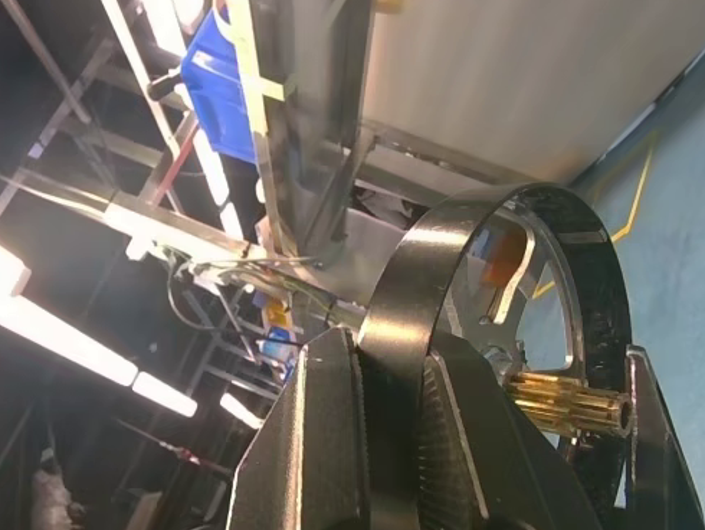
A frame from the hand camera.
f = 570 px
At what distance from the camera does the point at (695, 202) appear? 63.6 cm
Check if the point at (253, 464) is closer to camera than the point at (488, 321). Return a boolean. true
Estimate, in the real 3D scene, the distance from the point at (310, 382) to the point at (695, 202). 67.7 cm
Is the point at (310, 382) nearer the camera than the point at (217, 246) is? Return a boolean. true
